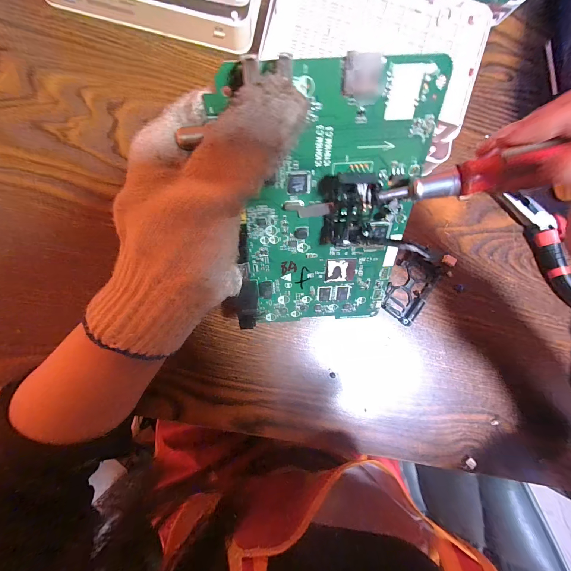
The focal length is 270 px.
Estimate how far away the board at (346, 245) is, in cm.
16.2
